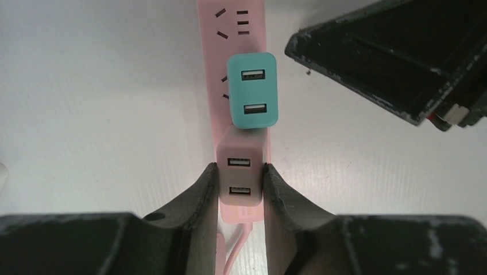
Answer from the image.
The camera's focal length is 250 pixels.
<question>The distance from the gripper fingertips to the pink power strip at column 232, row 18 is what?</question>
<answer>about 98 mm</answer>
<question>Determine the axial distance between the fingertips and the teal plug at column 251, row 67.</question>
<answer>about 27 mm</answer>
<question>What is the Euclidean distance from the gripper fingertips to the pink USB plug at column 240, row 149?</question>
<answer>about 23 mm</answer>
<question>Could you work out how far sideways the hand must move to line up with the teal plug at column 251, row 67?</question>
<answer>5 mm to the right</answer>
